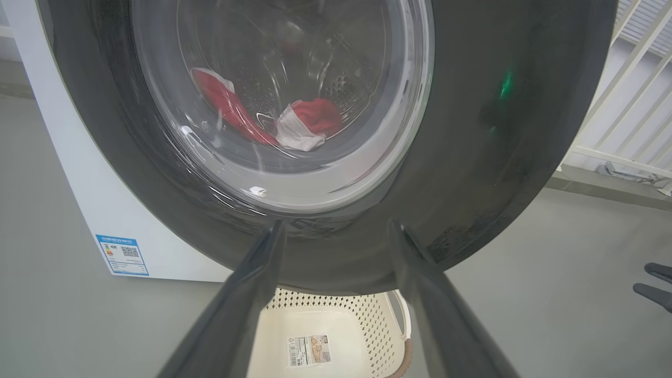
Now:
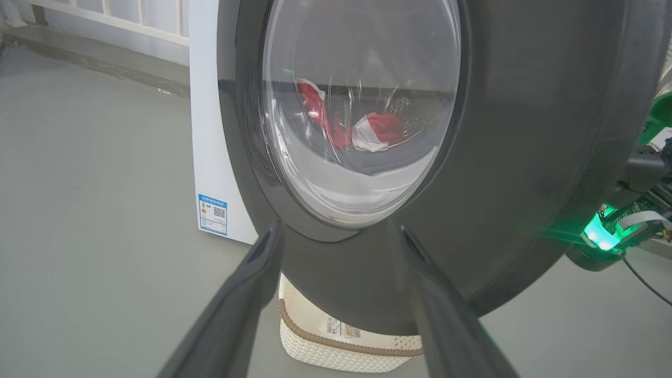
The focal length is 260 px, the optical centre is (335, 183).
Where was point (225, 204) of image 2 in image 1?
[133, 242]
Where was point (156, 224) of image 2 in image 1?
[56, 279]
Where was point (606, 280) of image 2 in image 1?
[557, 232]
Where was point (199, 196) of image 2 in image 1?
[98, 237]
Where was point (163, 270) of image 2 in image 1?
[71, 338]
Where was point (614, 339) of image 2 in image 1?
[574, 290]
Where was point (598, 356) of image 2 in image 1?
[564, 311]
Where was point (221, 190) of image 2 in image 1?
[122, 227]
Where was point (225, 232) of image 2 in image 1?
[146, 272]
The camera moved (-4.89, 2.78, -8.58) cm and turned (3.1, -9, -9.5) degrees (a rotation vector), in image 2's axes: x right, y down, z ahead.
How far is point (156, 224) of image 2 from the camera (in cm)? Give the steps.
In image 1: (56, 279)
Lens distortion: too large to triangulate
Estimated depth: about 64.8 cm
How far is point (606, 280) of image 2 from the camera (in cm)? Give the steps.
In image 1: (557, 232)
Lens distortion: too large to triangulate
Estimated depth: about 89.8 cm
